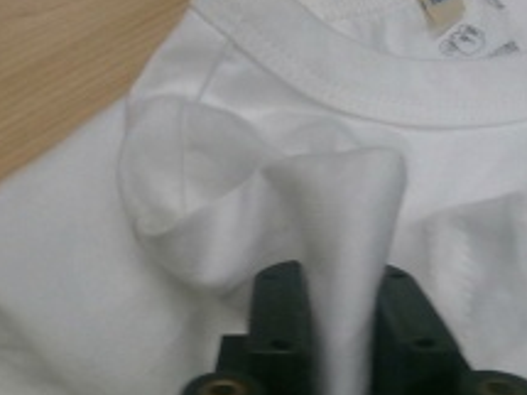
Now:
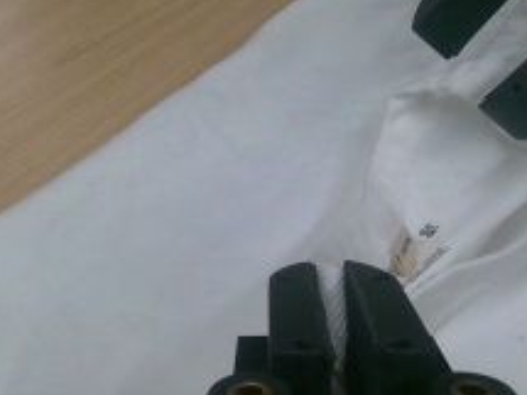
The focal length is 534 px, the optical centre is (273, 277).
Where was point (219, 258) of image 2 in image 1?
[460, 164]
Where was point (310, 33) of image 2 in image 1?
out of view
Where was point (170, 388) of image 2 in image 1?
hidden
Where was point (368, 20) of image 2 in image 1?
out of view
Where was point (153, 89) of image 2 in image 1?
out of view
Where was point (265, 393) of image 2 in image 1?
on the gripper
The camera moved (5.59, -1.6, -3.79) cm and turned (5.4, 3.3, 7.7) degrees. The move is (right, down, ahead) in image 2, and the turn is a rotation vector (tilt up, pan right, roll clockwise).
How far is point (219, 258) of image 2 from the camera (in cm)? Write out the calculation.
Same point in image 1: (460, 164)
Lens distortion: small
With the camera's turn undone = (460, 164) rotated by (-5.4, -3.3, -7.7) degrees = (411, 196)
Shift in x = 411 − 219 = 192 px
Pixels from centre = 411 − 273 = 138 px
Depth = (focal length × move right − pixels from centre × move ahead) / shift = (534 × 5.59 − 138 × (-3.79)) / 192 = (2985.06 − (-523.02)) / 192 = 3508.08 / 192 = 18.3 cm
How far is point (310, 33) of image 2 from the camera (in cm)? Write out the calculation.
Same point in image 1: out of view, so can't triangulate
Depth by eye ≈ 25.0 cm
